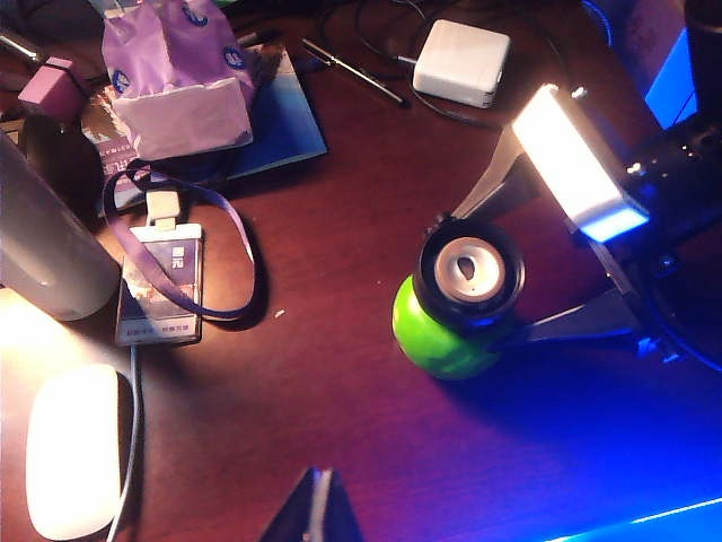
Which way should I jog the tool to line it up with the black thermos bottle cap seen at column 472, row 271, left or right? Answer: right
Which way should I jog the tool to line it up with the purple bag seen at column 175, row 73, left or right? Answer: left
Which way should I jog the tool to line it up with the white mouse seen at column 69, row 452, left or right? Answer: left
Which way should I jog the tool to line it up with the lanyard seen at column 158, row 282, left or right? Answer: left
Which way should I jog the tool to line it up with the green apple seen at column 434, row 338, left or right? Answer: right
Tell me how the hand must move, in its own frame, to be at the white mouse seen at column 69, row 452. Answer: left by 19.2cm / down by 19.0cm / forward by 17.4cm
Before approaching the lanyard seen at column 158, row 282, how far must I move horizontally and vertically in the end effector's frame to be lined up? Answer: left by 16.0cm / down by 12.4cm
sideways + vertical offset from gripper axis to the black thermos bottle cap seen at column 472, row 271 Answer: right by 6.6cm / down by 6.5cm
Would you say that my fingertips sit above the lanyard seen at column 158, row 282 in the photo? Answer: no
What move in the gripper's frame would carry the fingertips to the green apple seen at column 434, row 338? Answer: right by 4.7cm / down by 10.8cm / forward by 19.0cm
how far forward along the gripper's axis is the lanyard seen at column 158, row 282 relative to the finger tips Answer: approximately 28.4cm
